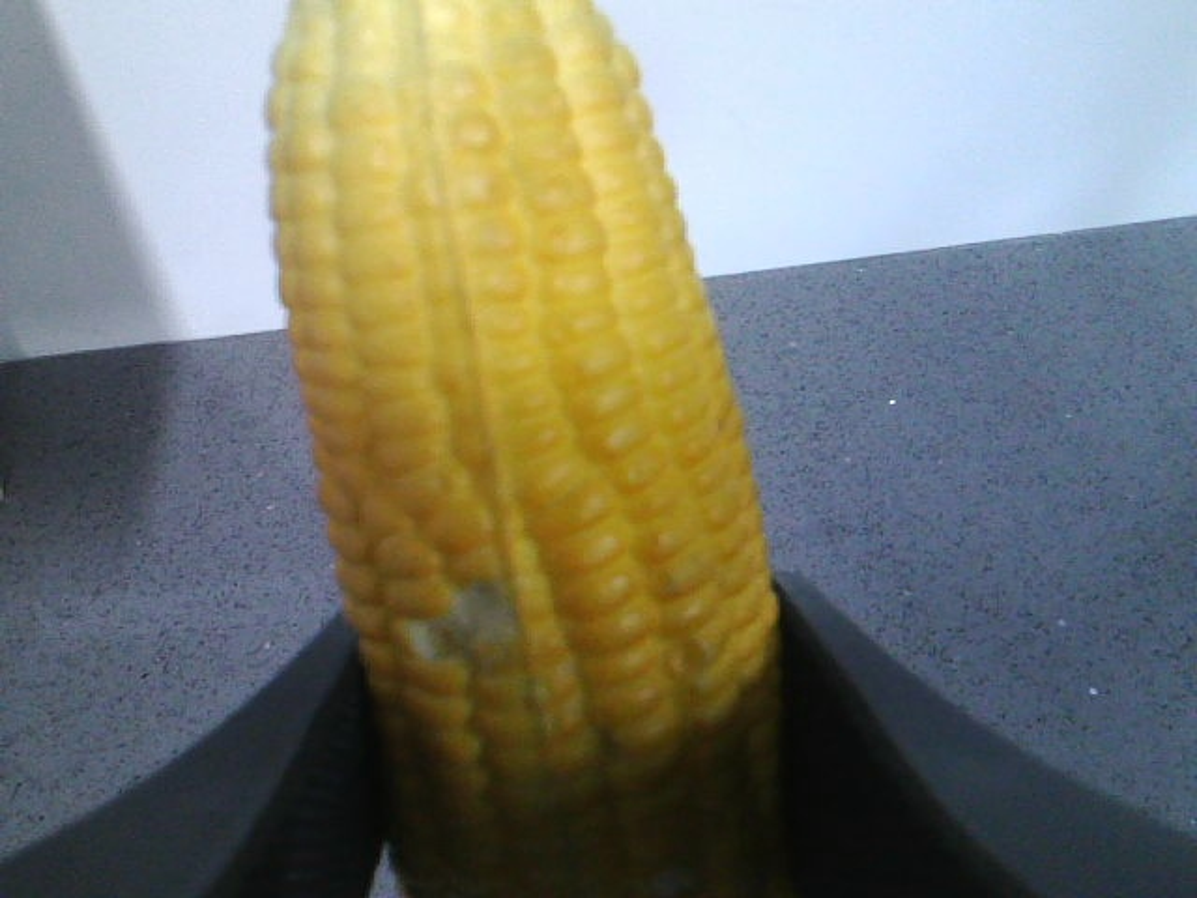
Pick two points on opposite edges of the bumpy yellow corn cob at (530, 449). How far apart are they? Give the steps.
Actual span ~ 4.4 cm
Edges: (321, 492), (739, 408)
Span in pixels = sqrt((739 - 321)**2 + (492 - 408)**2) = 426 px
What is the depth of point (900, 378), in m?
0.543
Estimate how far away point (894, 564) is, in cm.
46.9
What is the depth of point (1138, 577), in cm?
45.3
